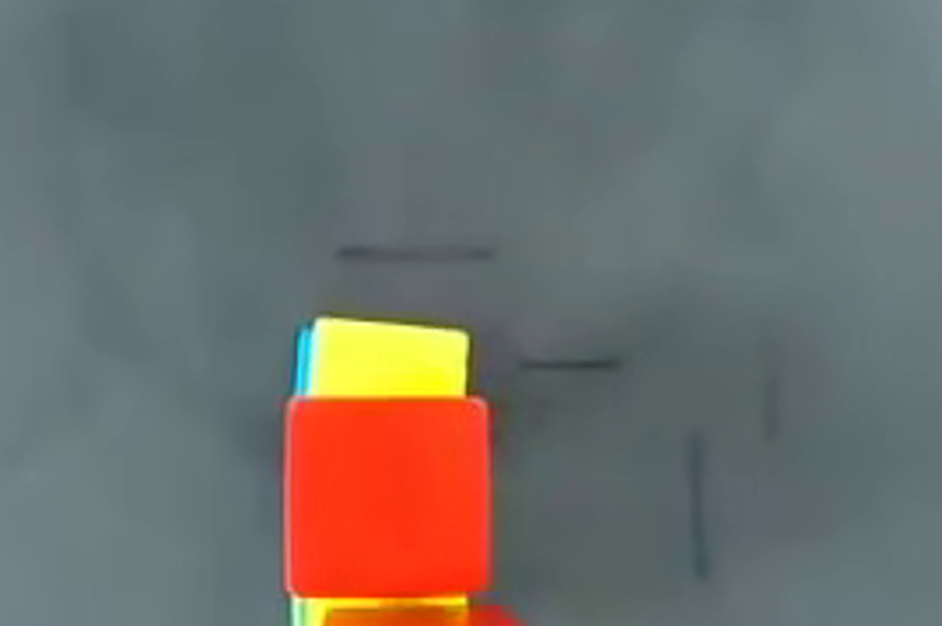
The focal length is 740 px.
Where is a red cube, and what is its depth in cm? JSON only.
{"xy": [386, 477], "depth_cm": 10.8}
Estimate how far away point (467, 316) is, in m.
0.235
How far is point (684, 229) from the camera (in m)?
0.249
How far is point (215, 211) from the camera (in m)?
0.226
